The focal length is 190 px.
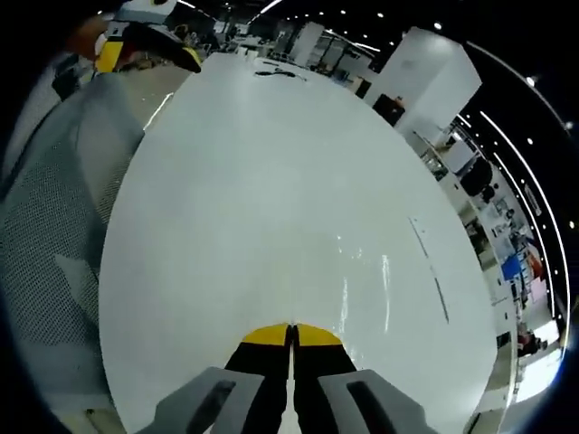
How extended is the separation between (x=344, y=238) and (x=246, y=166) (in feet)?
0.62

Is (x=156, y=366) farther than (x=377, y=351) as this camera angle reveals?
No

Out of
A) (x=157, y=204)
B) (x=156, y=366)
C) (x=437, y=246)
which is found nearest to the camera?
(x=156, y=366)

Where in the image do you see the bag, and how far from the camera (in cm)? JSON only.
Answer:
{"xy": [384, 294], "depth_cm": 25.6}

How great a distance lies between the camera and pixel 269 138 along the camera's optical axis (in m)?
0.35

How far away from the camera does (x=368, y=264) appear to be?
0.27 metres

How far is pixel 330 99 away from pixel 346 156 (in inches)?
21.25

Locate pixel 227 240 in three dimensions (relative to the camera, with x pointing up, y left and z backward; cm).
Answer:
(-1.0, 7.3, -21.2)

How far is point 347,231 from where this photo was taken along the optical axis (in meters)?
0.29

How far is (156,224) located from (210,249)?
75 mm

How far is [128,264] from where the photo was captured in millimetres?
149

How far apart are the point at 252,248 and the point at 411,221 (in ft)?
1.26

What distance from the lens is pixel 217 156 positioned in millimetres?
276

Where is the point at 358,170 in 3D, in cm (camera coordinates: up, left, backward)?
(14.7, -16.1, -41.6)

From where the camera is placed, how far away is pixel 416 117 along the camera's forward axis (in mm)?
1818

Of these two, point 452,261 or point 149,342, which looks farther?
point 452,261

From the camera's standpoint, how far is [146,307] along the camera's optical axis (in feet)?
0.46

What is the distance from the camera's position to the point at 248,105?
16.31 inches
